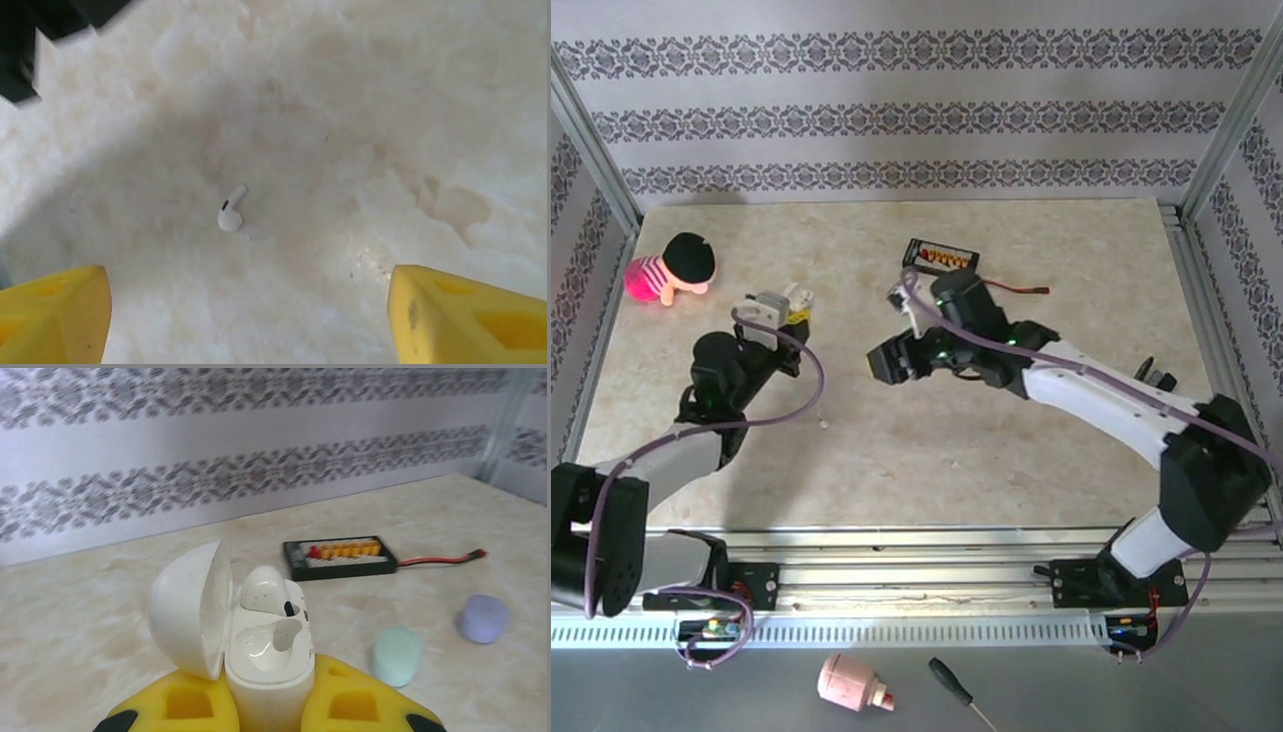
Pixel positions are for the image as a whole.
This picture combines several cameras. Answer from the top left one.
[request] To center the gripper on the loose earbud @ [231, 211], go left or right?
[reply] left
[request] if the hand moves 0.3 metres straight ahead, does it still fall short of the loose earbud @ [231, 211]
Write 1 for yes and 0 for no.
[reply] 0
